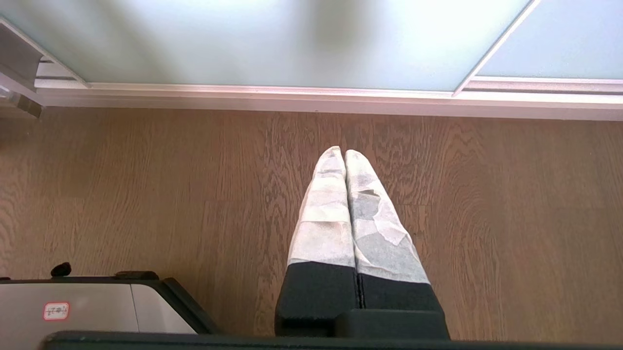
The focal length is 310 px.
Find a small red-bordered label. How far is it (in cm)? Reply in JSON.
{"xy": [55, 309], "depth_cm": 41.6}
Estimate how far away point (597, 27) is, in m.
0.532
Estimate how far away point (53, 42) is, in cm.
56.8
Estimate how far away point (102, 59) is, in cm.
61.7
